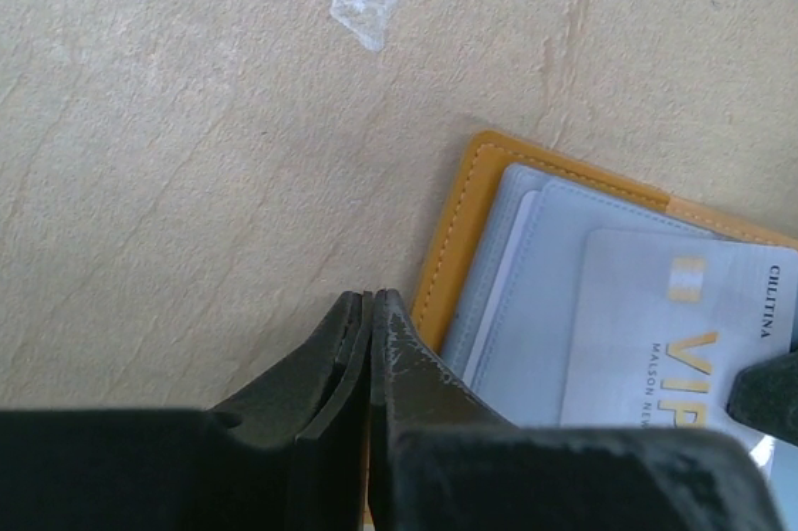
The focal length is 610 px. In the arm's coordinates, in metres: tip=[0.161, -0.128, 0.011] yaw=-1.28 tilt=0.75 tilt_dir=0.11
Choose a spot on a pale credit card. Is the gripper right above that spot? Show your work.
Pale credit card: pixel (686, 301)
Where the gripper would land: (371, 299)
Offset right in the image ≈ 0.076 m
Offset up in the image ≈ 0.001 m
Image right, in the arm's axes = (cos(yaw), sin(yaw)) = (cos(-1.28), sin(-1.28)) = (0.287, -0.958)
Image up, in the arm's axes = (-sin(yaw), cos(yaw)) = (0.958, 0.287)
Move = offset right * image right + offset up * image up = 0.076 * (0.287, -0.958) + 0.001 * (0.958, 0.287) = (0.023, -0.073) m
Goal = tip + move = (0.161, -0.128) + (0.023, -0.073) = (0.184, -0.201) m
Distance to move = sqrt(0.023^2 + (-0.073)^2) = 0.077 m
Lined up (within 0.02 m)? 0.077 >= 0.02, so no
